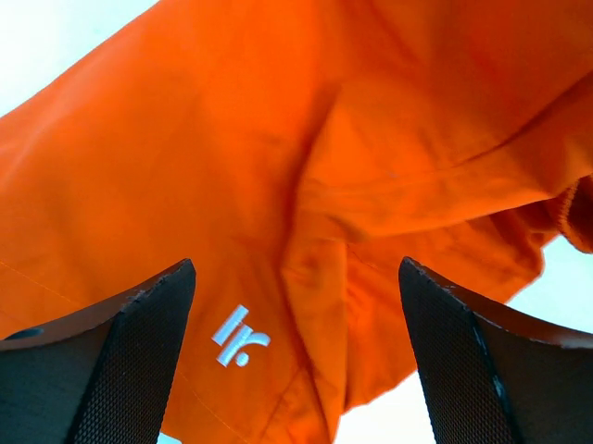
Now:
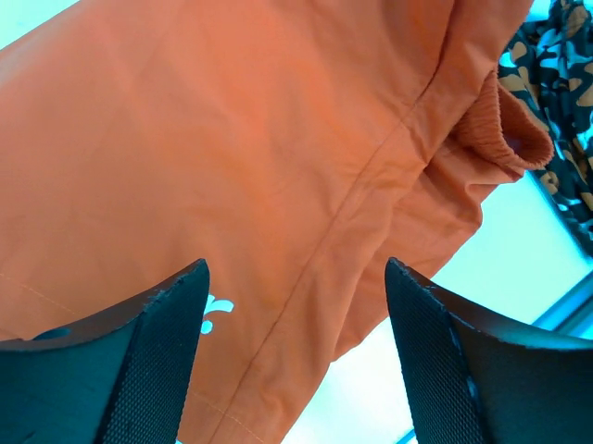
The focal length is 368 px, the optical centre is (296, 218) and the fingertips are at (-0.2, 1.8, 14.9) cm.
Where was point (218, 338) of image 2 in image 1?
[253, 371]
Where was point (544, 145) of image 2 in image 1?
out of view
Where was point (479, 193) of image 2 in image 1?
[540, 241]
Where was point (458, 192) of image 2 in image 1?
[518, 236]
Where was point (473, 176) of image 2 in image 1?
[535, 225]
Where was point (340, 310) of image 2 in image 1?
[374, 349]
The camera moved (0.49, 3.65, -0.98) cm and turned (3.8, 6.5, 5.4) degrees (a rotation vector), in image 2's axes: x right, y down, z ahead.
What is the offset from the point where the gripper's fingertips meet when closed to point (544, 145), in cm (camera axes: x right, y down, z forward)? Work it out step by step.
In image 1: out of view, so can't triangulate
Depth ~ 26.4 cm
Right of the camera ~ 18.1 cm
Down from the camera ~ -5.3 cm
Offset = (right, down, depth) - fingertips = (18.1, -5.3, 26.4) - (-0.2, 1.8, 14.9) = (18.3, -7.1, 11.5) cm
Is that point where the fingertips would close? no
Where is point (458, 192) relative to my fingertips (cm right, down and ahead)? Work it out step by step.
In image 1: (518, 236)
Lens distortion: small
With the camera's turn undone = (518, 236) rotated by (-3.8, -6.5, -5.4) degrees = (467, 241)
Parallax in y = 241 - 192 = 49 px
Pixels from centre = 241 - 218 = 23 px
Depth = (focal length * move down - pixels from centre * move ahead) / parallax = (368 * 3.65 - 23 * (-0.98)) / 49 = (1343.2 - (-22.54)) / 49 = 1365.74 / 49 = 27.9 cm
Right of the camera ~ 12.4 cm
Down from the camera ~ -1.9 cm
Offset = (right, down, depth) - fingertips = (12.4, -1.9, 27.9) - (-0.2, 1.8, 14.9) = (12.6, -3.7, 13.0) cm
Is that point where the fingertips would close? no
